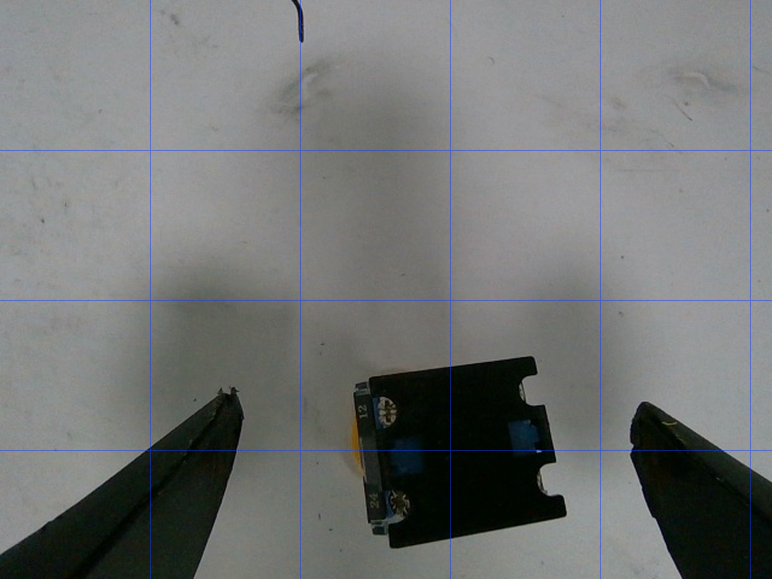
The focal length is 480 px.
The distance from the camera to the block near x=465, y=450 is 3 inches.
